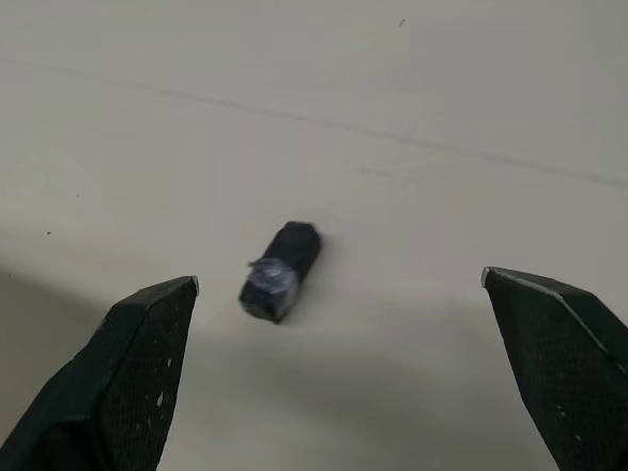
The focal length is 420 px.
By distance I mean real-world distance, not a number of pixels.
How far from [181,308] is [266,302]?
5.2 centimetres

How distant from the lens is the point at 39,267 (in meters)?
0.17

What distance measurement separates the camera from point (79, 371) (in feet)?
0.20

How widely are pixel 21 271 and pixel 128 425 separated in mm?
140

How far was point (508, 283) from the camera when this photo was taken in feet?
0.30

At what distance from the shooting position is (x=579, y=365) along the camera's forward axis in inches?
2.70

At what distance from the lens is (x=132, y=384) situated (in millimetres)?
64

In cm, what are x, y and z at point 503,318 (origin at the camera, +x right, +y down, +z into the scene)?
(4.2, 1.9, 9.4)

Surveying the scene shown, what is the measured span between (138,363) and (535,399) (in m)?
0.07

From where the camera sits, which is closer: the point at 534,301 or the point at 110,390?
the point at 110,390

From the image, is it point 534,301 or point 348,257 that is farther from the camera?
point 348,257

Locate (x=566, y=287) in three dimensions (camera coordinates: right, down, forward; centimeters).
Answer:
(4.7, 1.0, 7.9)

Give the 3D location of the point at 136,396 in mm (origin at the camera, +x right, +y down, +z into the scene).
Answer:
(-28, 26, 65)

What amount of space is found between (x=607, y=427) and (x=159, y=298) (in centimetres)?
7.7

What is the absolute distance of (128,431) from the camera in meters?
0.06

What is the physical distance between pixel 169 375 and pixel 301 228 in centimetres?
8.4

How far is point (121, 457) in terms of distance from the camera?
0.199ft

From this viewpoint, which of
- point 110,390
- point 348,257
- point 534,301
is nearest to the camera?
point 110,390

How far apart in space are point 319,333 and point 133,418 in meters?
0.09

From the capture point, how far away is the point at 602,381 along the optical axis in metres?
0.06

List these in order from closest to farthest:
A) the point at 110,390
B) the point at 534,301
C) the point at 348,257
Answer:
the point at 110,390 → the point at 534,301 → the point at 348,257

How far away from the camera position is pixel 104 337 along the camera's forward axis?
66 mm
